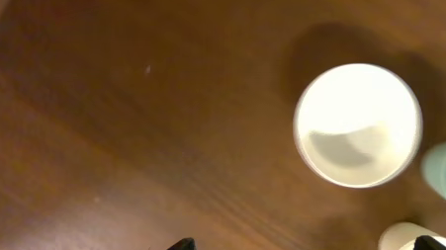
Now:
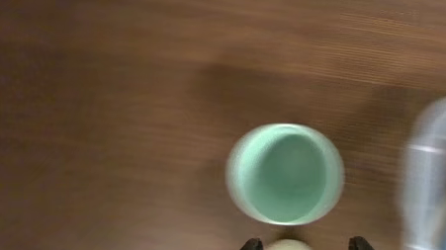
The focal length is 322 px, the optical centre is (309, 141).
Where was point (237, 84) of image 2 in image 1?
[425, 79]
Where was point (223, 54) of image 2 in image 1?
[423, 48]
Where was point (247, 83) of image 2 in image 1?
[434, 82]
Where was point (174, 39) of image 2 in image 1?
[388, 14]
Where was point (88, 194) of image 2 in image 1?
[250, 113]
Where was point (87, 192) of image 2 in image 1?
[250, 111]
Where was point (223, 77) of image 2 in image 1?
[416, 67]
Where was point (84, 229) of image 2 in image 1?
[233, 143]
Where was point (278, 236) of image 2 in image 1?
[403, 219]
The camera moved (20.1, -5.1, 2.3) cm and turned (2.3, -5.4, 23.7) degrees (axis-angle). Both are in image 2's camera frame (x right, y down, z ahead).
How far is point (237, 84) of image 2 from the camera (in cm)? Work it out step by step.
In image 1: (425, 79)
Lens distortion: small
Corrected for the turn = (425, 79) rotated by (-2.3, 5.4, -23.7) degrees = (425, 41)
Parallax in x = 425 - 237 = 188 px
Pixels from centre = 425 - 309 = 116 px
Depth = (focal length * move right - pixels from centre * move ahead) / parallax = (322 * 20.1 - 116 * 2.3) / 188 = (6472.2 - 266.8) / 188 = 6205.4 / 188 = 33.0 cm
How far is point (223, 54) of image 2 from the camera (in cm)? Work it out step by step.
In image 1: (423, 48)
Lens distortion: small
Corrected for the turn = (423, 48) rotated by (-2.3, 5.4, -23.7) degrees = (410, 14)
Parallax in x = 410 - 223 = 187 px
Pixels from centre = 410 - 309 = 101 px
Depth = (focal length * move right - pixels from centre * move ahead) / parallax = (322 * 20.1 - 101 * 2.3) / 187 = (6472.2 - 232.3) / 187 = 6239.9 / 187 = 33.4 cm
